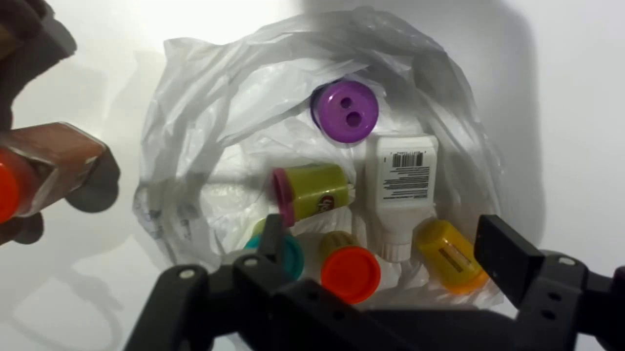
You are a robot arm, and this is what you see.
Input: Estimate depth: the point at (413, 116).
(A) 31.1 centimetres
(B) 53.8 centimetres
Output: (A)
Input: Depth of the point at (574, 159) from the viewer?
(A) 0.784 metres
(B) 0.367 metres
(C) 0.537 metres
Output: (B)
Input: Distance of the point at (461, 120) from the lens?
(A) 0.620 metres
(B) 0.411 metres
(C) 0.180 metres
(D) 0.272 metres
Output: (D)
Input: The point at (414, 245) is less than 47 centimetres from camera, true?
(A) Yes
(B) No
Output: (A)
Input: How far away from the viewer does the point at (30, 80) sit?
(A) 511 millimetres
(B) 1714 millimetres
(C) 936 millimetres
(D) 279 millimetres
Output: (D)
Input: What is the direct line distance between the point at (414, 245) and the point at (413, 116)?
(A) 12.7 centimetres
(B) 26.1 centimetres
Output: (A)
